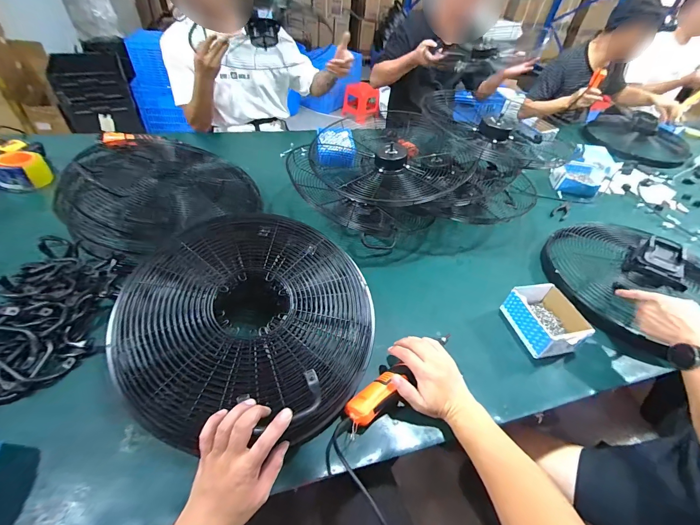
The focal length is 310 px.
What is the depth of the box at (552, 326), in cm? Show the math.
Edge pixels: (514, 287), (571, 352)
Physical size ≈ 19.2 cm
Size in pixels = √((571 - 514)² + (352 - 287)²) = 86 px
Distance = focal length · physical size / size in pixels = 310 · 19.2 / 86 = 69.2 cm
